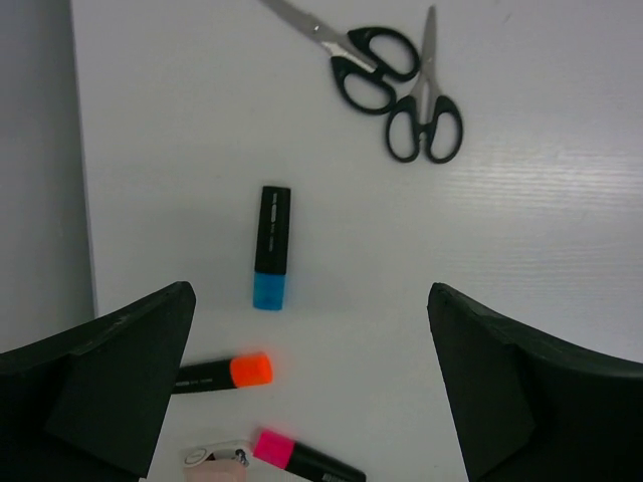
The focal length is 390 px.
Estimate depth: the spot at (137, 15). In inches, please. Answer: ~12.8 in
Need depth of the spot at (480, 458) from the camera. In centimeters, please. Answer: ~10.0 cm
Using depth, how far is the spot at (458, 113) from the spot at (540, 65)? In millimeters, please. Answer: ~67 mm
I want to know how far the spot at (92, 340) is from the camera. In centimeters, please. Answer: ~8.9 cm
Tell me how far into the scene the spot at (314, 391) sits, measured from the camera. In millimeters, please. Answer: ~354 mm
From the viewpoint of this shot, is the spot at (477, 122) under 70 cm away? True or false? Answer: true
